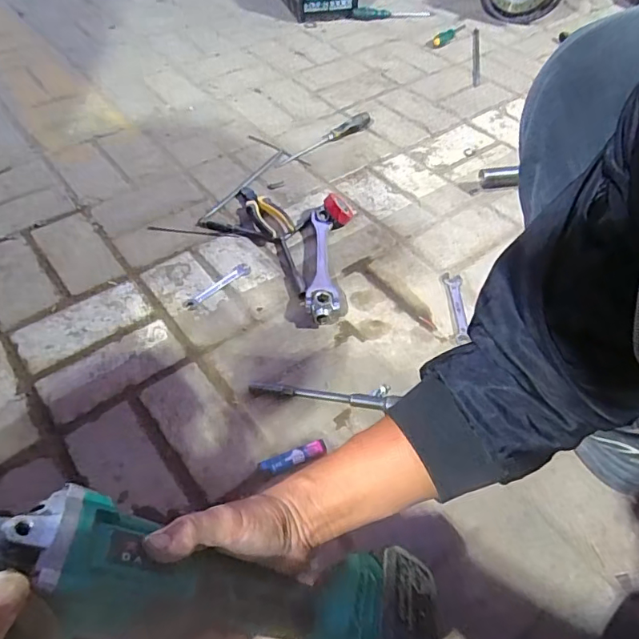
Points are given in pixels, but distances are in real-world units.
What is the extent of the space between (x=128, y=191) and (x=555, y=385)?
0.789 metres

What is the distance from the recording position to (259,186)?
909 millimetres

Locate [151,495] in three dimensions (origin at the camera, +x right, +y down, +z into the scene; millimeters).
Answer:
(-187, 196, 560)

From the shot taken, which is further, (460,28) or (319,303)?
(460,28)

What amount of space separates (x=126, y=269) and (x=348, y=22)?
101.1cm

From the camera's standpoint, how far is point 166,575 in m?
0.289

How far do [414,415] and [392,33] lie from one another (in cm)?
125.8

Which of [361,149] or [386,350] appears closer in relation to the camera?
[386,350]

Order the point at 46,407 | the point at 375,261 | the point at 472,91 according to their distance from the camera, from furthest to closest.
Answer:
1. the point at 472,91
2. the point at 375,261
3. the point at 46,407

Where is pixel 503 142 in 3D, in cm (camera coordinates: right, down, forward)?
(37.1, -35.8, 101.5)

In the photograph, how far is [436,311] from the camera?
743 mm

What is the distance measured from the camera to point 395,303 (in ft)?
2.465

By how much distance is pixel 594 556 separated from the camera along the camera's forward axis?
0.537m

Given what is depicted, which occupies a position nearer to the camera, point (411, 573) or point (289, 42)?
point (411, 573)

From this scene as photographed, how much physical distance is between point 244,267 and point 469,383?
0.499m

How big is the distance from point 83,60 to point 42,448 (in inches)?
40.90

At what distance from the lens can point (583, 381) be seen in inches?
13.06

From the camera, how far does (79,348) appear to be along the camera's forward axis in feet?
2.245

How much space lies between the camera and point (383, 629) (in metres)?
0.350

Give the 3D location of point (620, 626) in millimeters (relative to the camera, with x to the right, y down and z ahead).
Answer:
(295, 300, 492)

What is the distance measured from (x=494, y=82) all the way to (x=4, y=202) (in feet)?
3.473

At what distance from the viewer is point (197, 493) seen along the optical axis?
0.563 meters

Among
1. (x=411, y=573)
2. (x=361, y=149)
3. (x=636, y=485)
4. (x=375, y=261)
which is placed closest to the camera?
(x=411, y=573)
